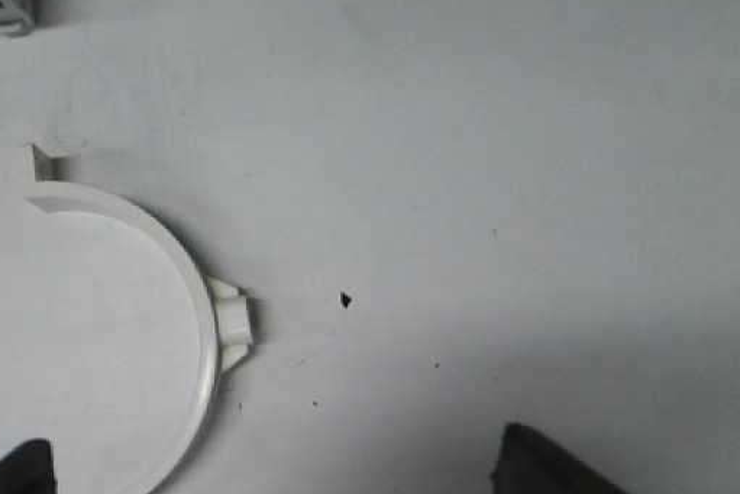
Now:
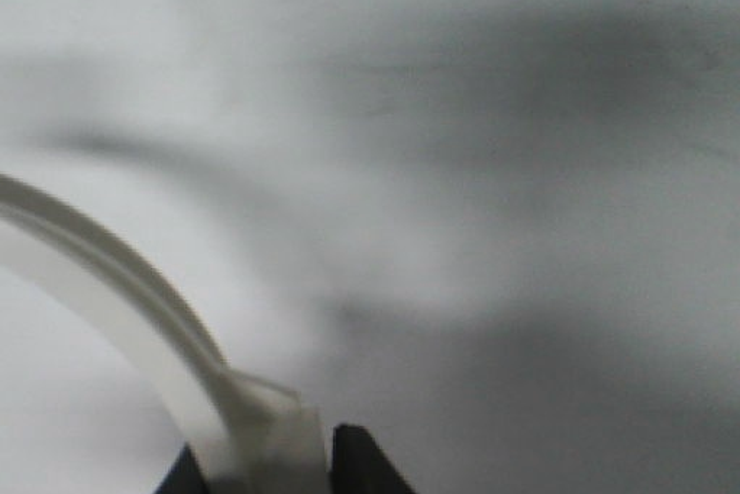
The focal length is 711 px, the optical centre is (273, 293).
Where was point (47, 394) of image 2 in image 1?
out of view
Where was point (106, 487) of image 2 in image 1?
out of view
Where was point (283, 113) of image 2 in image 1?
out of view
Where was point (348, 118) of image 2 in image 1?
out of view
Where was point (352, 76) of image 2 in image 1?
out of view
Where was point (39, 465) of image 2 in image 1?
out of view
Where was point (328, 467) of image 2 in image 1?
on the gripper
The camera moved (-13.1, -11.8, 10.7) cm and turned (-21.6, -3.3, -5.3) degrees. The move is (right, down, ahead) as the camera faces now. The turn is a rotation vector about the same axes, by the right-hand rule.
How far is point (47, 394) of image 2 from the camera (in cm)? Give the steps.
Match in image 1: out of view, so can't triangulate
Depth ≈ 16.9 cm
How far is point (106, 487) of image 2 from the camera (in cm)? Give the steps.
Match in image 1: out of view, so can't triangulate
Depth ≈ 17.3 cm
